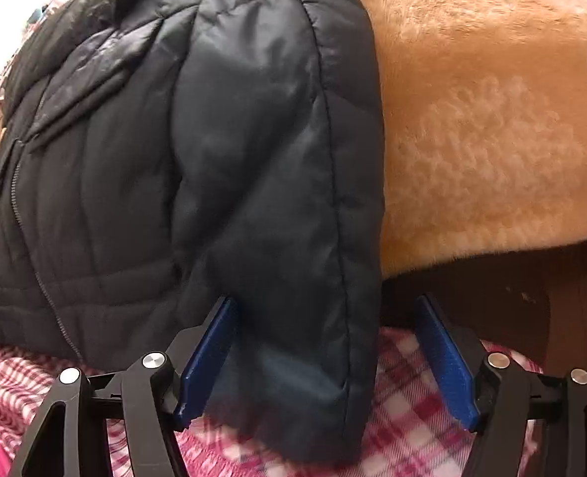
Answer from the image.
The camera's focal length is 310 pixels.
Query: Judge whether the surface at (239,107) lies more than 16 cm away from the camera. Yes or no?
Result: No.
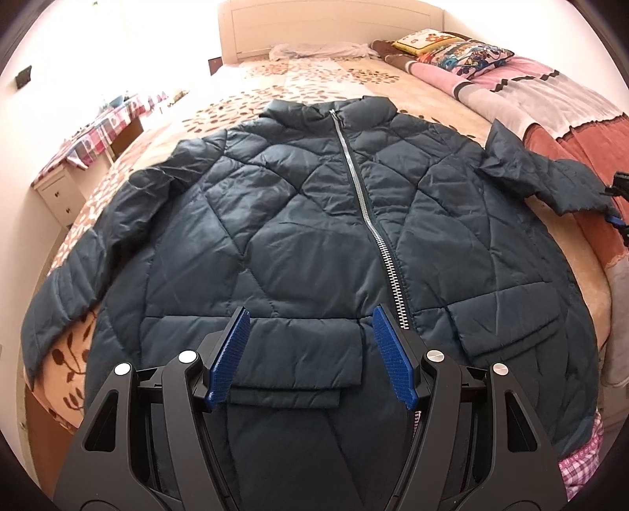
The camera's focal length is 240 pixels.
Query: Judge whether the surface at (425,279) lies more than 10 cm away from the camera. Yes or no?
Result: Yes.
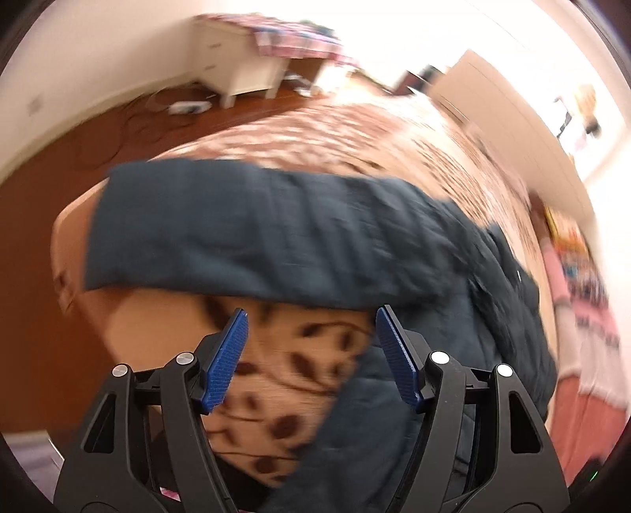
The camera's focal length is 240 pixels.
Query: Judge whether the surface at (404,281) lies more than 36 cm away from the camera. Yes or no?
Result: No.
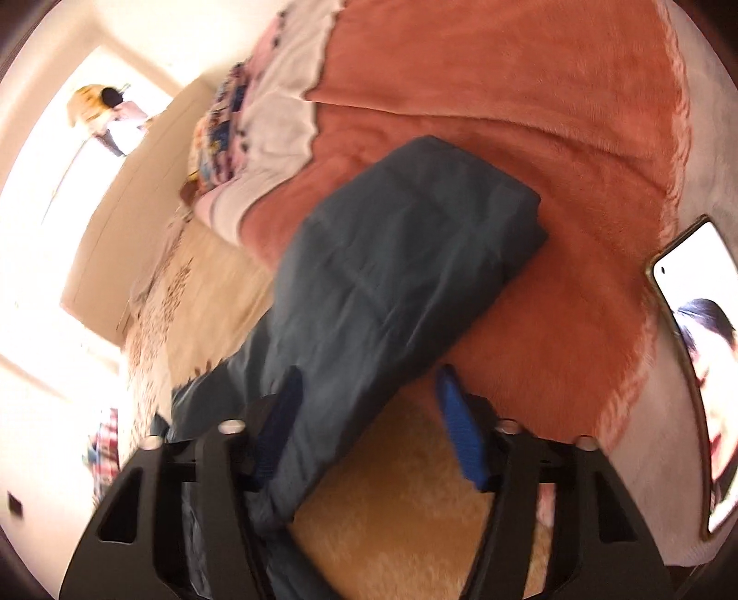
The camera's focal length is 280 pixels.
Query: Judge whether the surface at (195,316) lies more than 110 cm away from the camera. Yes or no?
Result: No.
